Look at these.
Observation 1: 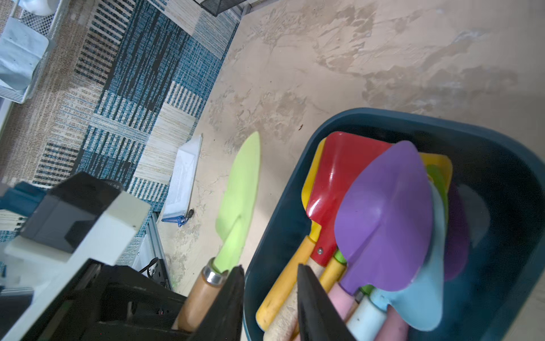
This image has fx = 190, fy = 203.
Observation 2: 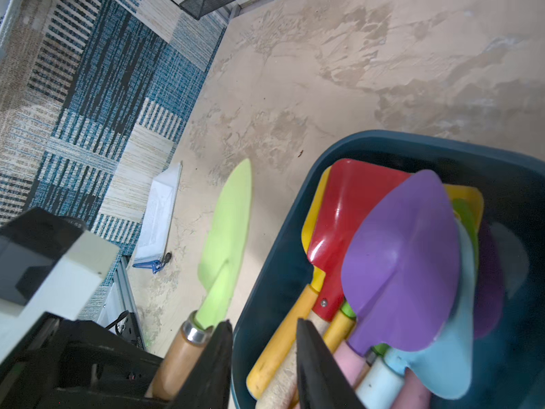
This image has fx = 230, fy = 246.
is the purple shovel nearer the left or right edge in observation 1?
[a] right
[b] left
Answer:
a
